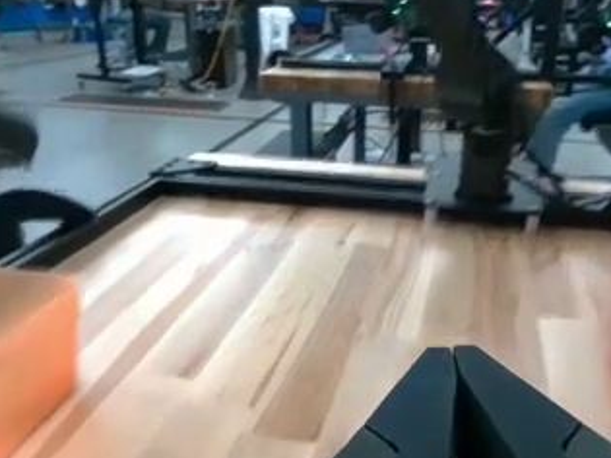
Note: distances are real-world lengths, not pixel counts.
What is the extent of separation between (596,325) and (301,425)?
0.798 ft

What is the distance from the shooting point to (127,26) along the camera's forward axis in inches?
220.89

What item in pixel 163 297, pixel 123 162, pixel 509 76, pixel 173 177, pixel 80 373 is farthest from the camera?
pixel 123 162

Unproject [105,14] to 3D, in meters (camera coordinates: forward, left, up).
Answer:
(5.601, 1.617, 1.763)

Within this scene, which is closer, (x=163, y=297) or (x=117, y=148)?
(x=163, y=297)

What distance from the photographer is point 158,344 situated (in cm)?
45.0

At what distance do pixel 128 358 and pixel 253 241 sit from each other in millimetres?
210

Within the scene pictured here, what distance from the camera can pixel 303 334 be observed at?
45.6cm

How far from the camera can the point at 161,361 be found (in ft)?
1.414

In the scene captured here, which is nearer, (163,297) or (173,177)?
(163,297)

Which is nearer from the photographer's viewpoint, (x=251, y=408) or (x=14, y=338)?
(x=14, y=338)

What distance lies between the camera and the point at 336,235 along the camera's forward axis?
0.631m

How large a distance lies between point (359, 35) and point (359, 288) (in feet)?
5.170

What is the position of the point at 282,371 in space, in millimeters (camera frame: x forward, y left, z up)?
(414, 14, -94)

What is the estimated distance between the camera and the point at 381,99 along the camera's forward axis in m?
1.661

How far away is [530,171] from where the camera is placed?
706mm

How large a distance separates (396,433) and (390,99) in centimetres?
163.6

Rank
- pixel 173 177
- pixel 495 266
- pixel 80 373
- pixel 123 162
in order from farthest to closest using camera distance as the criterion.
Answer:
pixel 123 162
pixel 173 177
pixel 495 266
pixel 80 373

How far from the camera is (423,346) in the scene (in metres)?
0.434

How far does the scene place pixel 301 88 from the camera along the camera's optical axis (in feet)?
5.629

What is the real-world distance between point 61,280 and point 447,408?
36.1 cm

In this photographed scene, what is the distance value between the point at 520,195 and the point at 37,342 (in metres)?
0.492

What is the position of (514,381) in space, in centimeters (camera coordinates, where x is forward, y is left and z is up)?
(8.4, -2.9, -2.1)
